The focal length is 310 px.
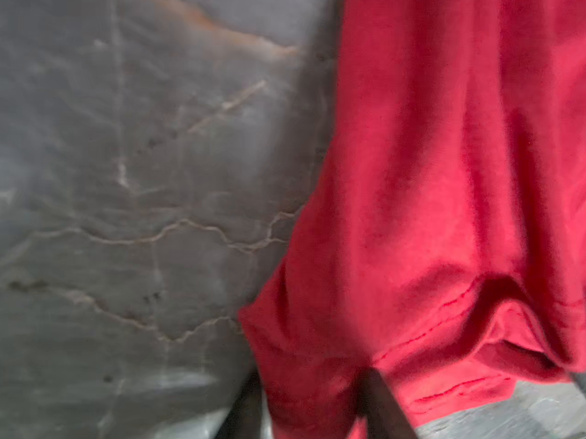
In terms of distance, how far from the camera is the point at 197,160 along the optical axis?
6.5 centimetres

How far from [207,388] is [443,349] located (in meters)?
0.08

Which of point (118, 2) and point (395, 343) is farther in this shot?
point (395, 343)

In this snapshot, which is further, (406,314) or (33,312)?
(406,314)

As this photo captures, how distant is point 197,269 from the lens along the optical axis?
75 mm

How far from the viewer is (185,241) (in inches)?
2.80

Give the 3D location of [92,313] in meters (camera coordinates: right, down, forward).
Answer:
(-0.043, 0.019, 0.070)

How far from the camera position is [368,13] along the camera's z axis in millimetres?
59

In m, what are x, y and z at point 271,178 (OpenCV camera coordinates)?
(-0.005, -0.009, 0.073)

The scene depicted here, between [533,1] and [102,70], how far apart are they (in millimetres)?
86

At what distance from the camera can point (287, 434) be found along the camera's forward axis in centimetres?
9.1

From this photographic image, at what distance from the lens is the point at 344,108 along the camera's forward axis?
0.07 metres

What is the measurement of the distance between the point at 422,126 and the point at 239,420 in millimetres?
76

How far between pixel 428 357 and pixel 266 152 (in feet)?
0.28

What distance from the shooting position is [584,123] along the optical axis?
82 millimetres

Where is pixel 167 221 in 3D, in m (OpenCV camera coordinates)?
(-0.027, 0.000, 0.068)

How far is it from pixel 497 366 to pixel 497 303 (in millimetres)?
38

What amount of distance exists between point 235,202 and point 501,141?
0.218ft

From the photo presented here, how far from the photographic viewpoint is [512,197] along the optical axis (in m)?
0.08

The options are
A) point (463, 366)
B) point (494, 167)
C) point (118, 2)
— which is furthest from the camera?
point (463, 366)

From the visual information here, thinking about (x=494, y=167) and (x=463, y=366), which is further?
(x=463, y=366)

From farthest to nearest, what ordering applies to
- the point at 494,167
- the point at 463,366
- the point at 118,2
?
the point at 463,366, the point at 494,167, the point at 118,2

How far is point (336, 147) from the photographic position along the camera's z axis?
6.8 centimetres
